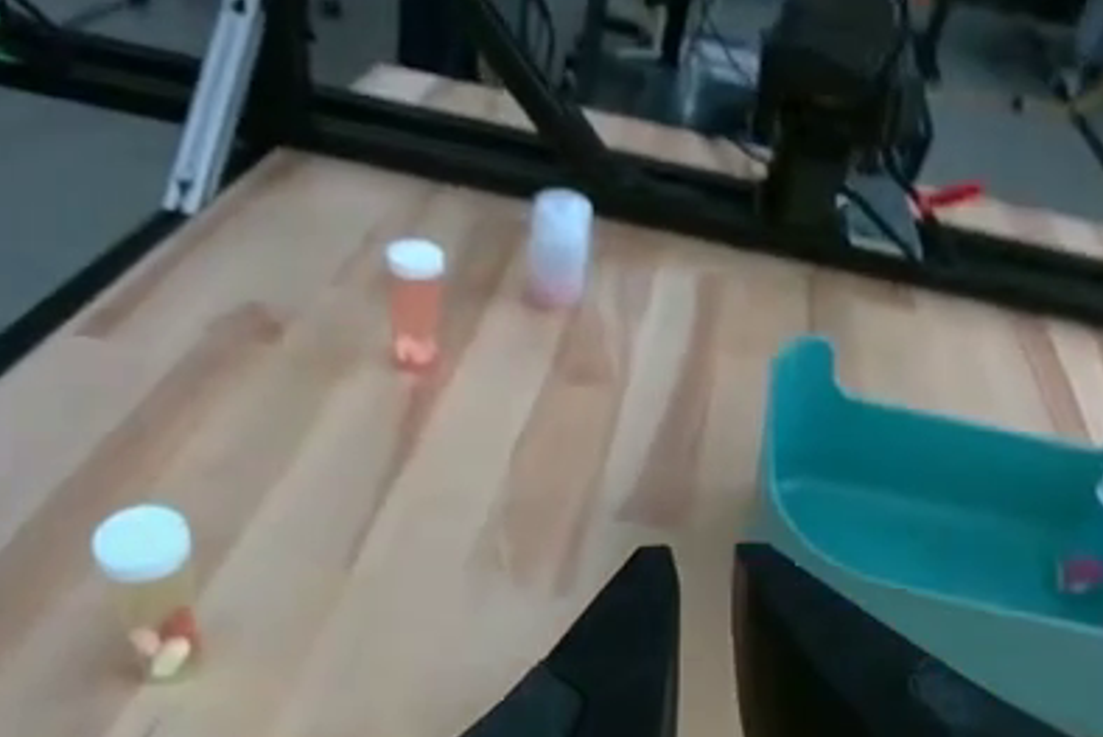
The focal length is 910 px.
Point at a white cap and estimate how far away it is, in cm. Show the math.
Location: (144, 536)
Edges: (93, 543), (191, 543)
Span in pixels = 191 − 93 = 98 px
Actual span ≈ 2.8 cm
Distance = focal length × actual span / span in pixels = 910 × 2.8 / 98 = 26.0 cm
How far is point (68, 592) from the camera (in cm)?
32.5
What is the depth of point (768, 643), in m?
0.094
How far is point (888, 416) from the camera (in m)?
0.409
